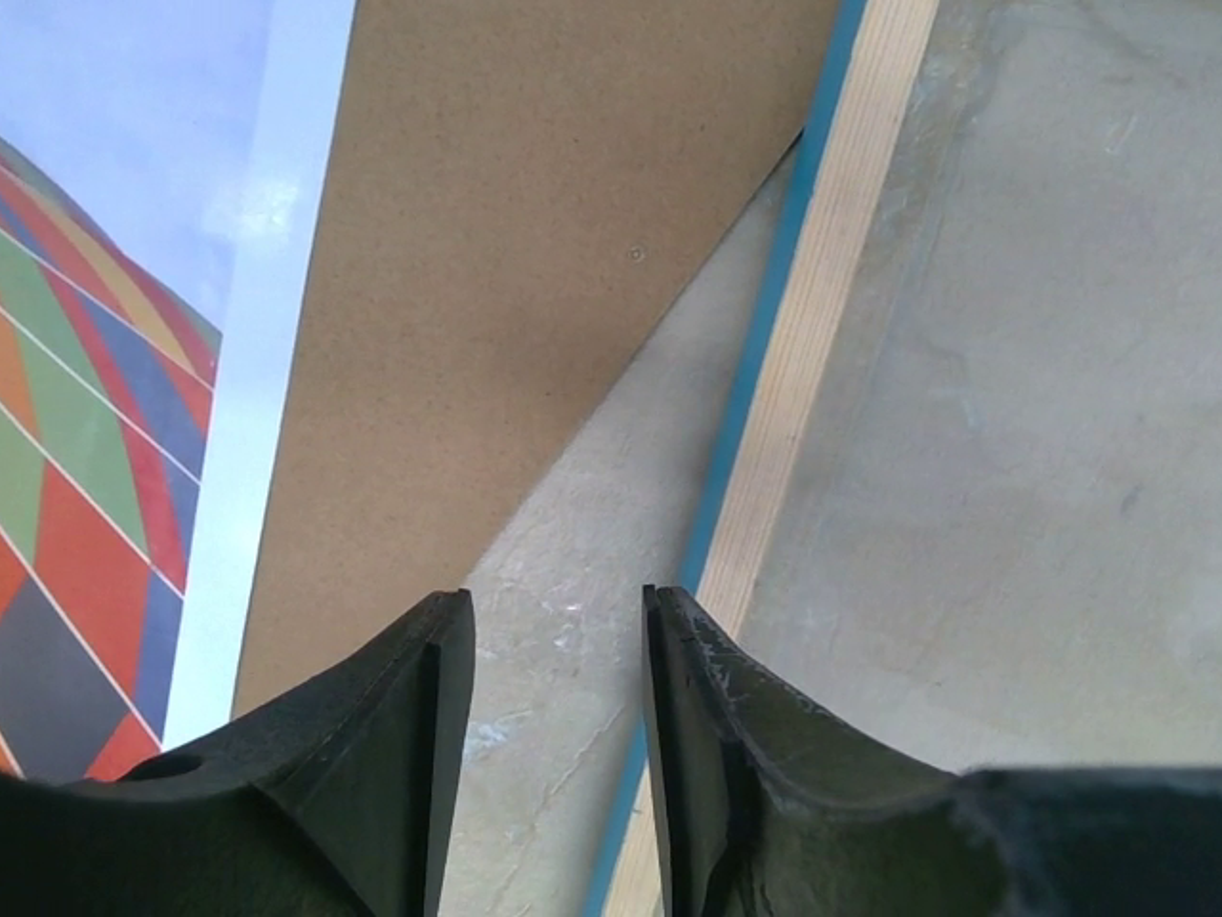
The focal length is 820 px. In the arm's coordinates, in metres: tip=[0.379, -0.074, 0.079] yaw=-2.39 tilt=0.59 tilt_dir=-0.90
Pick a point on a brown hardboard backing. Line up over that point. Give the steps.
Brown hardboard backing: pixel (564, 128)
Spot straight below the gripper: (556, 502)
Gap right in the picture: about 0.002 m
Gap up in the picture: about 0.090 m
Picture right, in the arm's axes = (cos(yaw), sin(yaw)) = (cos(-2.39), sin(-2.39)) = (-0.731, -0.683)
Picture up, in the arm's axes = (-sin(yaw), cos(yaw)) = (0.683, -0.731)
Move = gap right * picture right + gap up * picture up = 0.002 * (-0.731, -0.683) + 0.090 * (0.683, -0.731) = (0.060, -0.067) m
Goal = tip + move = (0.379, -0.074) + (0.060, -0.067) = (0.439, -0.141) m
Length of the move = sqrt(0.060^2 + (-0.067)^2) = 0.090 m
Already lined up (within 0.02 m)? 0.090 >= 0.02, so no
